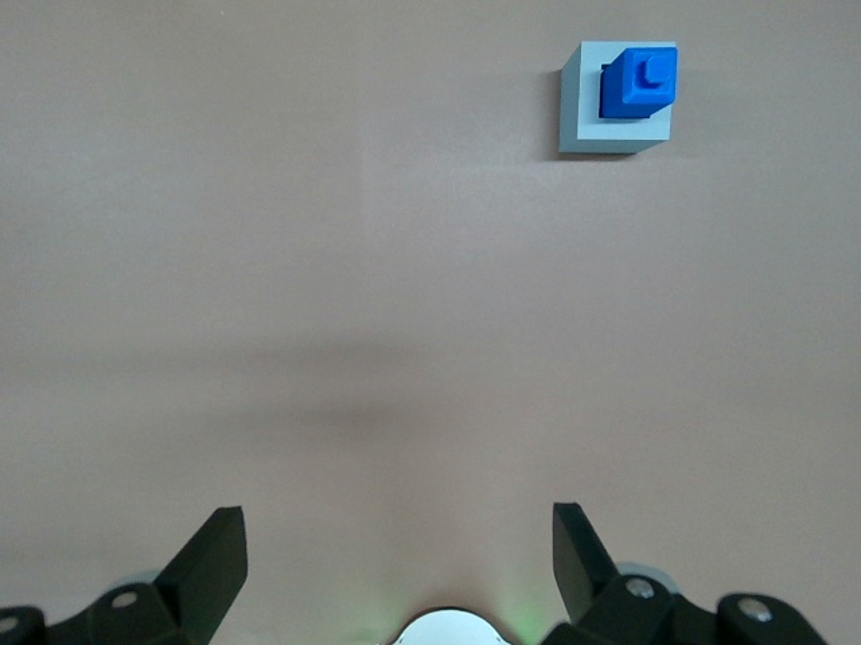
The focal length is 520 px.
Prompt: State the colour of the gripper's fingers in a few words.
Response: Black

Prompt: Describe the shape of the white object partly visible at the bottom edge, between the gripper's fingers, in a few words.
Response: Rounded, like a dome

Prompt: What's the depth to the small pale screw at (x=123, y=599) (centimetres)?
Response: 9.4

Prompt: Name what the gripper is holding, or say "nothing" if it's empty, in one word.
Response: Nothing

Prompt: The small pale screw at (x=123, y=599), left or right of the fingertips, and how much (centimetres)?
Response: 4.7 to the left

